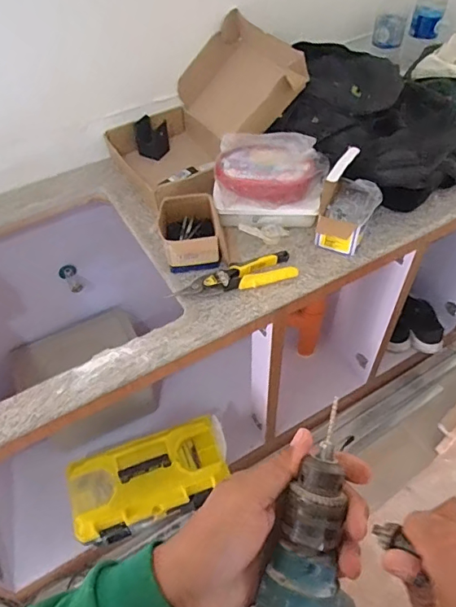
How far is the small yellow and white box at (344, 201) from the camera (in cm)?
88.7
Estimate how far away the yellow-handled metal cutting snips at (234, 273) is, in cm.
86.7
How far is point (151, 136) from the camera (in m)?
1.093
